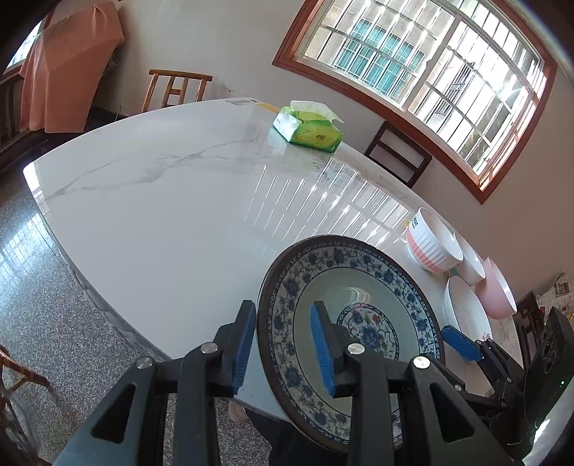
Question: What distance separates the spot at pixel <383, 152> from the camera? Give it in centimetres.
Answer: Roughly 103.9 cm.

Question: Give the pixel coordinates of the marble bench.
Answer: <161, 215>

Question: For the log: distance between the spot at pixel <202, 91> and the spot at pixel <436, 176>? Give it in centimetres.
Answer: Roughly 145.4 cm.

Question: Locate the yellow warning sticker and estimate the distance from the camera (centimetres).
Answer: Not in this picture.

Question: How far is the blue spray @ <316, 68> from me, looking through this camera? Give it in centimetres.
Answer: Not in the image.

